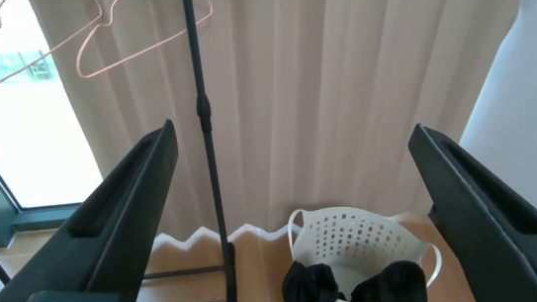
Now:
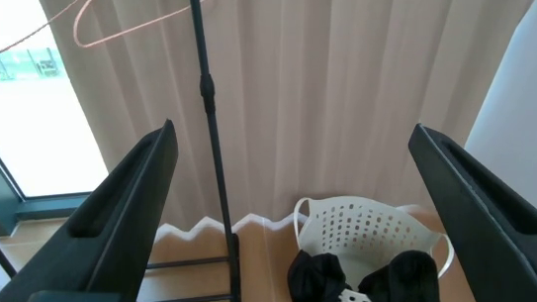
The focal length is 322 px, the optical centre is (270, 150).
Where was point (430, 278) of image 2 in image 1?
[419, 288]
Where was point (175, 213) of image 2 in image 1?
[172, 223]
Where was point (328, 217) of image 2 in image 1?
[322, 227]
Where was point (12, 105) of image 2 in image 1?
[8, 118]
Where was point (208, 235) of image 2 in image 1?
[204, 245]
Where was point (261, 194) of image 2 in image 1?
[256, 204]
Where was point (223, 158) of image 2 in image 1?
[219, 170]
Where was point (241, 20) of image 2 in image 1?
[236, 39]
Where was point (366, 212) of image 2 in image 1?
[358, 221]
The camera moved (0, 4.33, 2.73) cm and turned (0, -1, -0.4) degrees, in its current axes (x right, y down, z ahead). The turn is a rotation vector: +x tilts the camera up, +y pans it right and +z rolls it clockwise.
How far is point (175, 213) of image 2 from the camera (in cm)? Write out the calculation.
Match in image 1: (172, 223)
Lens distortion: small
Without the rotation = (172, 223) rotated by (0, 1, 0.4) degrees = (178, 222)
Parallax in y = 222 - 213 = 9 px, too small to triangulate
Depth by eye ≈ 128.8 cm
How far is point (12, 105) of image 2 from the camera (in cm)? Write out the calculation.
Match in image 1: (8, 118)
Lens distortion: small
Without the rotation = (8, 118) rotated by (0, 1, 0.4) degrees = (17, 117)
Parallax in y = 117 - 105 = 12 px
Pixels from centre = 117 - 150 = -33 px
Depth = (focal length · move down - pixels from centre · move ahead) / parallax = (322 · 4.33 - (-33) · 2.73) / 12 = (1394.26 - (-90.09)) / 12 = 1484.35 / 12 = 123.7 cm
